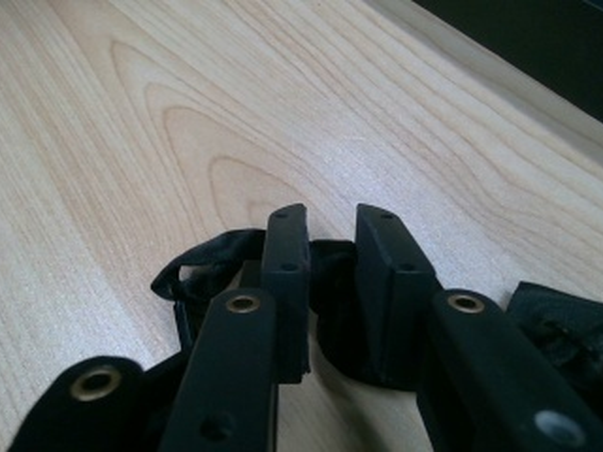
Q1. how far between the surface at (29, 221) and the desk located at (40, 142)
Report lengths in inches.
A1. 1.2 in

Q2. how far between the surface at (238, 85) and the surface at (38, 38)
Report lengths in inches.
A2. 3.6 in

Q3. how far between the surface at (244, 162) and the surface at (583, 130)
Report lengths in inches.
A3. 4.2 in

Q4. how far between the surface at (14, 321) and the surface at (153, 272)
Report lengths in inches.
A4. 1.6 in

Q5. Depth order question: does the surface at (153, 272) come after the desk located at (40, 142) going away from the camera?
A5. No

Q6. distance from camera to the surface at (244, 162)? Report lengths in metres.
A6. 0.130 m

